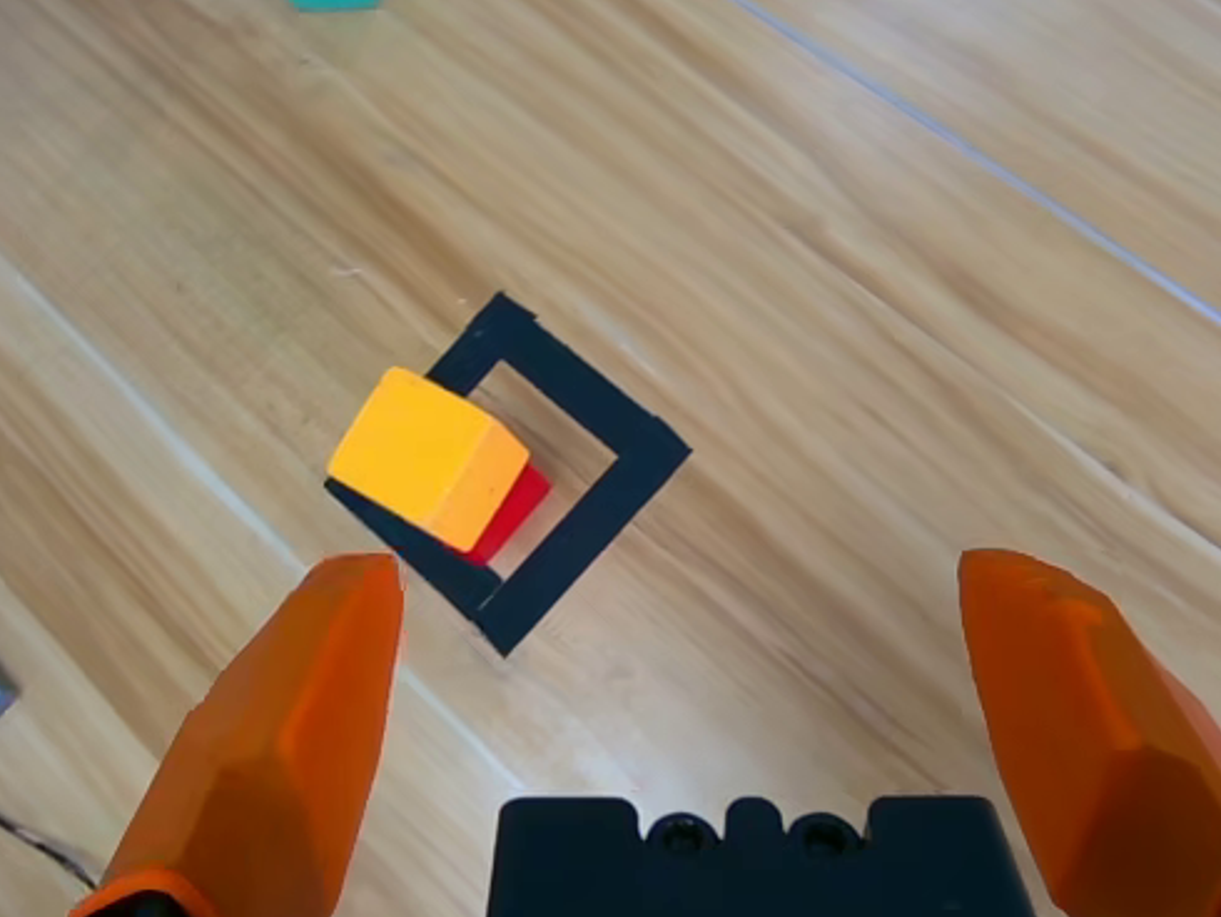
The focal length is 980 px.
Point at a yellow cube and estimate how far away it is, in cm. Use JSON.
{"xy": [424, 449], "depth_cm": 28.7}
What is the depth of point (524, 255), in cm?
38.6
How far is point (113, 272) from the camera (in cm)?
41.5
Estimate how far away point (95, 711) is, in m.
0.376
